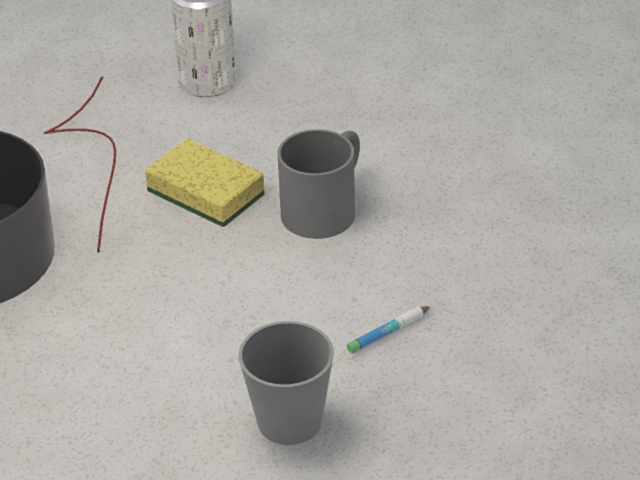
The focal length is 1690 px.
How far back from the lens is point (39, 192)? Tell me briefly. About 5.3 feet from the camera.
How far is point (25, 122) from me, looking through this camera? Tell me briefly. Close to 6.1 feet.
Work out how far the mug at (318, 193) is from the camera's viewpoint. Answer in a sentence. That's 5.4 feet.
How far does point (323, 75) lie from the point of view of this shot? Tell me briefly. Around 6.3 feet.
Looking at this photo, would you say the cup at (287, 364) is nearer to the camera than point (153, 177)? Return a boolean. true
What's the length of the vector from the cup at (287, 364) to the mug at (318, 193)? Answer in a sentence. It's about 0.7 feet.
